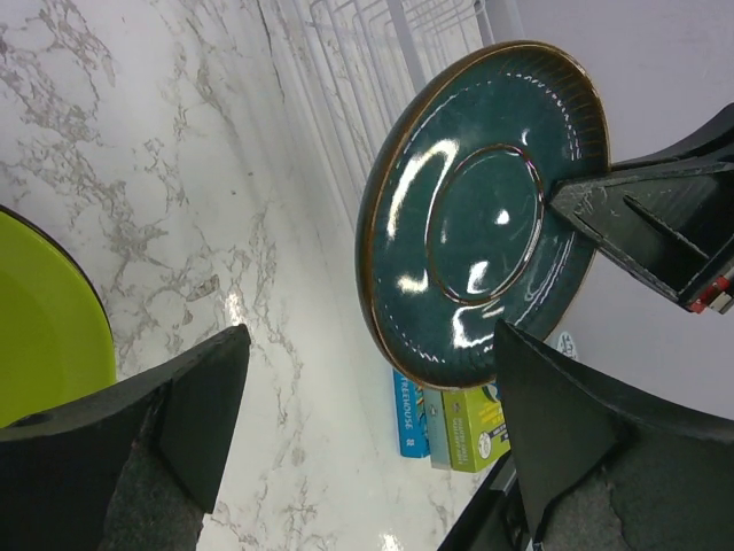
Which of the two, the teal plate located at (462, 251) or the green plate located at (57, 349), is closer to the fingers of the gripper? Answer: the teal plate
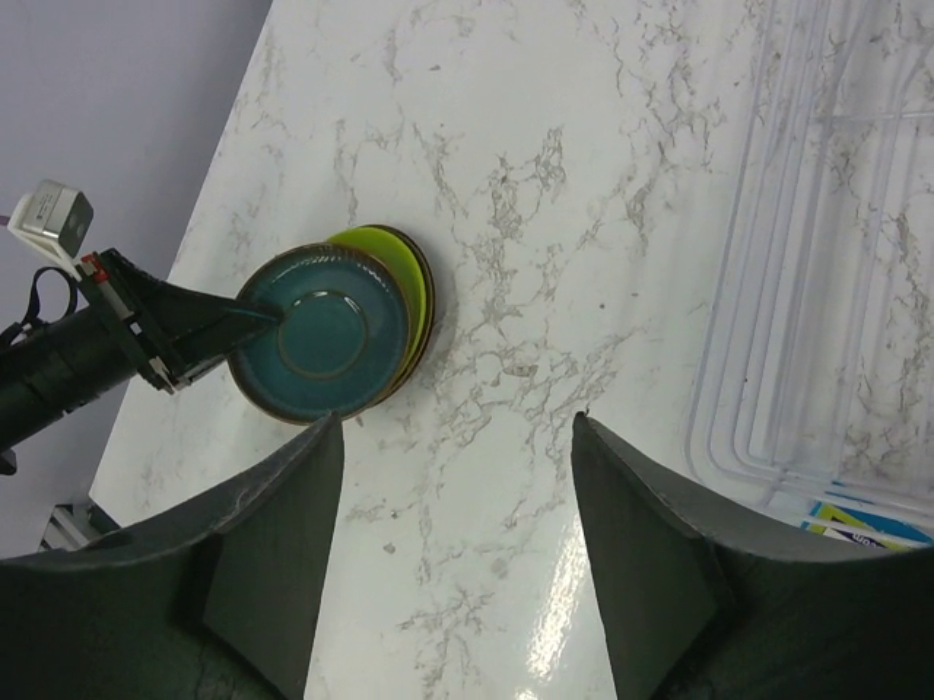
Which of the two, the dark teal plate located at (332, 356) or the dish rack located at (812, 411), is closer to the fingers of the gripper? Answer: the dish rack
